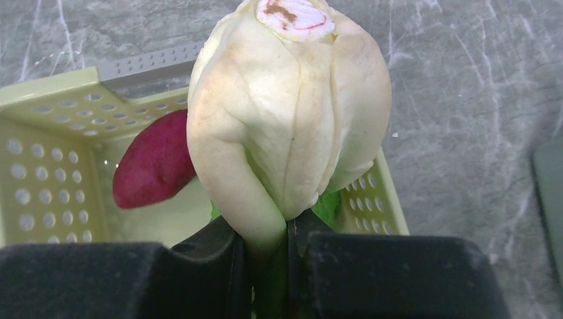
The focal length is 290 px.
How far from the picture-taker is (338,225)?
9.25 inches

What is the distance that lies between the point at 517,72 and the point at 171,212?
1.124 feet

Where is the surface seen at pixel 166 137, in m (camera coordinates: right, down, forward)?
(-0.083, -0.015, 0.199)

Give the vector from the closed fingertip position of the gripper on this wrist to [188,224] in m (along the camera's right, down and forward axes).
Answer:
(-0.073, 0.034, 0.080)

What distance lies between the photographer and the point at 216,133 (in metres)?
0.077

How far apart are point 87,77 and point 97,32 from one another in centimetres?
12.4

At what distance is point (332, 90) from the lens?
7.8 cm

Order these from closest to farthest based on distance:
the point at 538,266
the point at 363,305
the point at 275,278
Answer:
the point at 363,305
the point at 275,278
the point at 538,266

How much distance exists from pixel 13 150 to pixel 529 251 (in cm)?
38.7

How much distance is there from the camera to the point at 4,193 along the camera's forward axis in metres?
0.152

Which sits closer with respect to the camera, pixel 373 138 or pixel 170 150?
pixel 373 138

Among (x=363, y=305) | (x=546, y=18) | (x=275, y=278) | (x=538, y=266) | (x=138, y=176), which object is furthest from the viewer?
(x=546, y=18)

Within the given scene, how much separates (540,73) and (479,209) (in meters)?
0.151

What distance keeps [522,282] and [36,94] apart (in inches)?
14.90

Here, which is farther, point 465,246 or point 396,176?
point 396,176

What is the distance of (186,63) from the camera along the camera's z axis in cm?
16.9

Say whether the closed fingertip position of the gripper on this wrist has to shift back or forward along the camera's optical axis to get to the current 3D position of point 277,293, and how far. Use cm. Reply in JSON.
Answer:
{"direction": "back", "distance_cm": 5.4}

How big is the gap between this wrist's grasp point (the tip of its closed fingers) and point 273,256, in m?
0.057

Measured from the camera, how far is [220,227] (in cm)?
9.1

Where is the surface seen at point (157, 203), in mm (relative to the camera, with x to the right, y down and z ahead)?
(-104, 37, 231)

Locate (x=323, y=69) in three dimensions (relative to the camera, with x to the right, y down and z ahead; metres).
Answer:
(0.010, -0.023, 0.074)

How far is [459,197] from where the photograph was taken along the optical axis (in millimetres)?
252

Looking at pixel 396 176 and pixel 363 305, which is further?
pixel 396 176

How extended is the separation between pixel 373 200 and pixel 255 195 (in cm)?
12.4

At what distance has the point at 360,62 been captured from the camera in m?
0.080

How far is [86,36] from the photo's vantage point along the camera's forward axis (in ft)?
0.821

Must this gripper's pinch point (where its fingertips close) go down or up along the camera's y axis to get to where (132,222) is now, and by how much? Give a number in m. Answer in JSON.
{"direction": "down", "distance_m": 0.033}
